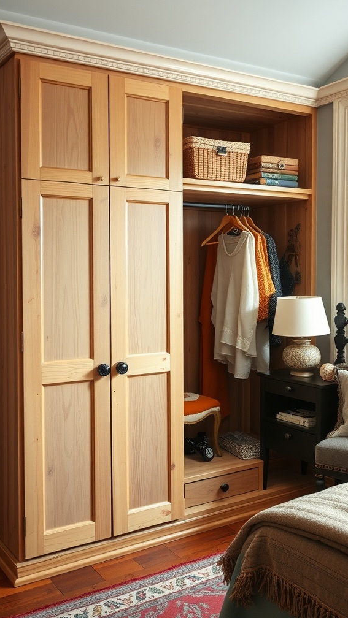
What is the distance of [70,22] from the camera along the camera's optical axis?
8.85 ft

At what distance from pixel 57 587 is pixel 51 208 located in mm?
1702

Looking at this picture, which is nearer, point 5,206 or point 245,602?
point 245,602

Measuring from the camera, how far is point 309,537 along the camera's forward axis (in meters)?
1.71

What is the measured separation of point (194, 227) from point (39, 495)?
1920mm

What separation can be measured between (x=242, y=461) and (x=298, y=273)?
122 cm

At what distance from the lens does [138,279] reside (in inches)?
115

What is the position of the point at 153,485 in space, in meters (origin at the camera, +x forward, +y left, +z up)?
(2.99, 0.10, -0.91)

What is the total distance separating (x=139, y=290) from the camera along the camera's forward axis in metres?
2.92

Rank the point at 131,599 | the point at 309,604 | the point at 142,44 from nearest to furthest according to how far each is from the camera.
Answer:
the point at 309,604
the point at 131,599
the point at 142,44

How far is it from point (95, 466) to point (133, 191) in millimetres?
1353

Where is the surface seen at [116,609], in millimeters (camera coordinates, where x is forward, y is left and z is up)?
(2403, 236, -1247)

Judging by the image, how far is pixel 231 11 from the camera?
9.42 feet

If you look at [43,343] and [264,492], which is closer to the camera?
[43,343]

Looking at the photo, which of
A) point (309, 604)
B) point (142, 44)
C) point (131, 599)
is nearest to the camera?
point (309, 604)

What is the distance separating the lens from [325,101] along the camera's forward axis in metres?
3.48

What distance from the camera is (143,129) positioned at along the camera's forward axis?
2.89m

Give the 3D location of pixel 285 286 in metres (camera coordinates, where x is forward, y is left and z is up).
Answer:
(3.73, -0.71, 0.14)

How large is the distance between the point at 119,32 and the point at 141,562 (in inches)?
101

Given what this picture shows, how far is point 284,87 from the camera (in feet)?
10.9

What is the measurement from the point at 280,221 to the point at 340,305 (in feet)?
2.56

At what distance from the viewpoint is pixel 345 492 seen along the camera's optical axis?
6.50ft
